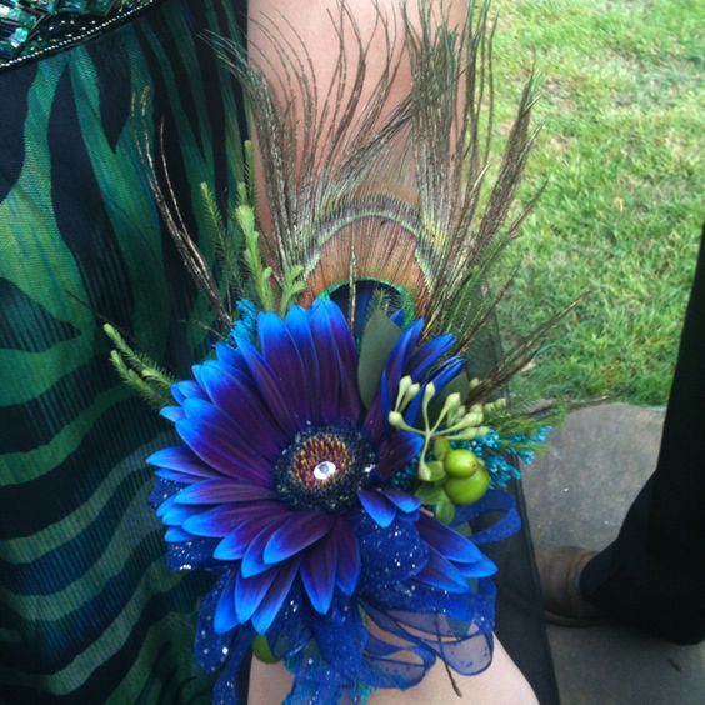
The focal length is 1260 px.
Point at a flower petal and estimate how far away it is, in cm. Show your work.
Position in the image: (345, 361)
Endpoints: (331, 301), (355, 419)
Size in the image = √((355 - 331)² + (419 - 301)²) = 120 px
Physical size ≈ 3.4 cm
Depth = focal length × physical size / size in the image = 1260 × 3.4 / 120 = 35.7 cm
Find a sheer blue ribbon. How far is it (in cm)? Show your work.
Position in the image: (370, 620)
Endpoints: (208, 670), (518, 528)
Size in the image = √((518 - 208)² + (670 - 528)²) = 341 px
Physical size ≈ 9.3 cm
Depth = focal length × physical size / size in the image = 1260 × 9.3 / 341 = 34.4 cm
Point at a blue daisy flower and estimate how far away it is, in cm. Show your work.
Position in the image: (300, 469)
Endpoints: (258, 631), (338, 306)
Size in the image = √((338 - 258)² + (631 - 306)²) = 335 px
Physical size ≈ 9.3 cm
Depth = focal length × physical size / size in the image = 1260 × 9.3 / 335 = 35.0 cm
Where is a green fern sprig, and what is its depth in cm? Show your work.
Position in the image: (140, 371)
Endpoints: (103, 326), (168, 404)
Size in the image = √((168 - 103)² + (404 - 326)²) = 102 px
Physical size ≈ 3.0 cm
Depth = focal length × physical size / size in the image = 1260 × 3.0 / 102 = 37.1 cm
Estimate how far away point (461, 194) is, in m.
0.405
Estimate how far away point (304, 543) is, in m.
0.335
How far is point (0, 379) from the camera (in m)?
0.385
